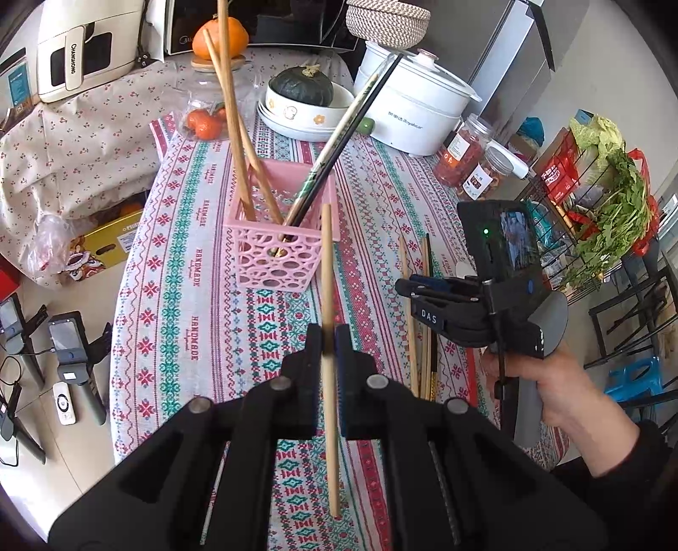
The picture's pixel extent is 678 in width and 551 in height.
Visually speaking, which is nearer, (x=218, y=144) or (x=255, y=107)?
(x=218, y=144)

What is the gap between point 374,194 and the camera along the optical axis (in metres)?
0.36

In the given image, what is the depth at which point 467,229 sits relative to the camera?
0.16 metres

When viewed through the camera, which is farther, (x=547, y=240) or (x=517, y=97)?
(x=517, y=97)

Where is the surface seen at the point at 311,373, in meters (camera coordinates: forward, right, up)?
(0.079, -0.005, -0.034)

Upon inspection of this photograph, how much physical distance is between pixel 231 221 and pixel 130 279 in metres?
0.15

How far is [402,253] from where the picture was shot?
0.32 meters

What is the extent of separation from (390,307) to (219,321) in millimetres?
172

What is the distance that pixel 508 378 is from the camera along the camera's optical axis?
6.12 inches

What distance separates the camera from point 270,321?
0.752ft

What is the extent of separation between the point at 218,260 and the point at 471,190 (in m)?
0.42

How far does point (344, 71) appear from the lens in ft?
1.85

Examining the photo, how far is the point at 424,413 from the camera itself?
0.203 ft

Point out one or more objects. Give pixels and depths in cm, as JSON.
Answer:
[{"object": "bamboo chopstick", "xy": [326, 296], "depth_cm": 13.7}, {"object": "pink basket", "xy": [279, 250], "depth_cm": 19.3}]

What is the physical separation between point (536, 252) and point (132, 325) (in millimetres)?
348

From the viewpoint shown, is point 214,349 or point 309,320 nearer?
point 214,349

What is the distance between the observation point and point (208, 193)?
0.28 metres

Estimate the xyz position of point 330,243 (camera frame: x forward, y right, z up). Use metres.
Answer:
(0.150, 0.002, 0.013)
